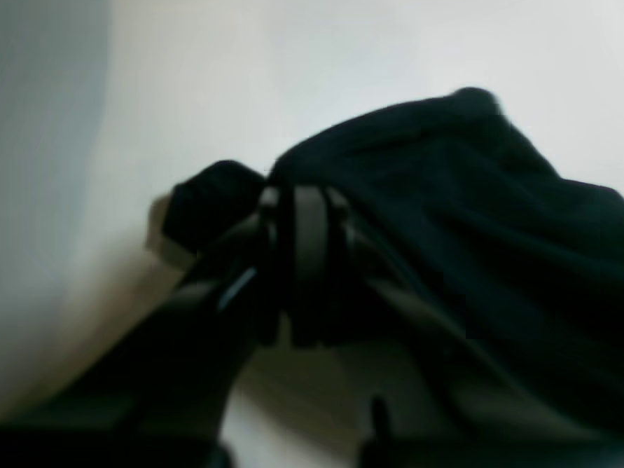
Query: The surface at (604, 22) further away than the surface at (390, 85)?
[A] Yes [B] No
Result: A
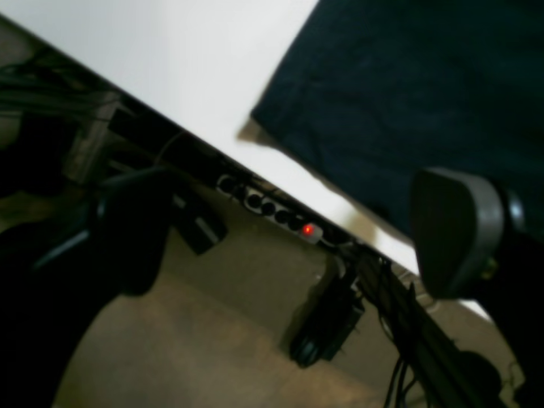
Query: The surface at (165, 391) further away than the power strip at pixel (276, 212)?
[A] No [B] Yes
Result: B
